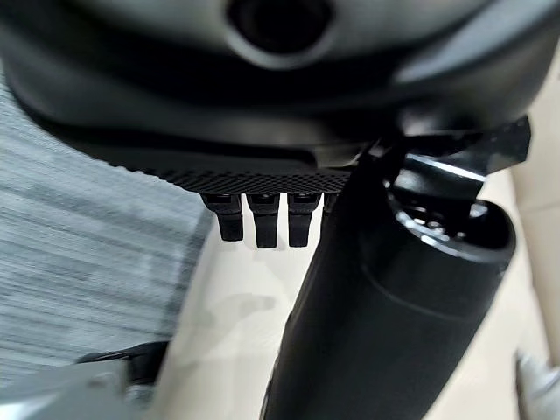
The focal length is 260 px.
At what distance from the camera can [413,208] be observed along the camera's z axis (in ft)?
0.211

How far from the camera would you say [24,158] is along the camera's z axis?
22.97 inches

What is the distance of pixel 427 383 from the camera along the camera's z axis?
0.075 meters

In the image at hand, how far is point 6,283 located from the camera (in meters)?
0.530

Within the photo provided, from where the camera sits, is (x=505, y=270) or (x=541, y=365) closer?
(x=505, y=270)

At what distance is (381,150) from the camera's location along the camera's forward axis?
0.065 meters

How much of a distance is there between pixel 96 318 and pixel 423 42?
2.451 feet

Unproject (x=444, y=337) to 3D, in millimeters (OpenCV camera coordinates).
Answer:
(39, 30, 67)

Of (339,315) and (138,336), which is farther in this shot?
(138,336)

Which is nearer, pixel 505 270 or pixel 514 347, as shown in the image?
pixel 505 270

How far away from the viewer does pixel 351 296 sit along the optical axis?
0.070 m

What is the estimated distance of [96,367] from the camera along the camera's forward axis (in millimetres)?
144

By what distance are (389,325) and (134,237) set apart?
709mm

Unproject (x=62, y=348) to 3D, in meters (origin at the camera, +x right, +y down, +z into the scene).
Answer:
(-0.479, 0.268, 0.549)

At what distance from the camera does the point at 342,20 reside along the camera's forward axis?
4.3cm

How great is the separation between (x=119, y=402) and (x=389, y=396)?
0.122 meters

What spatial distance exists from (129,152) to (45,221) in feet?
2.372
